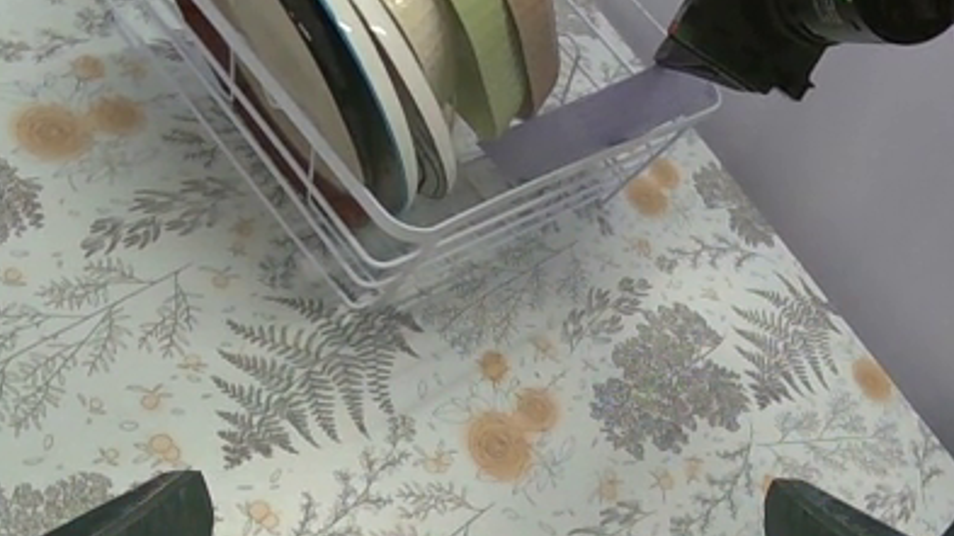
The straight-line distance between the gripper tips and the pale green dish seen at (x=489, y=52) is 398 mm.
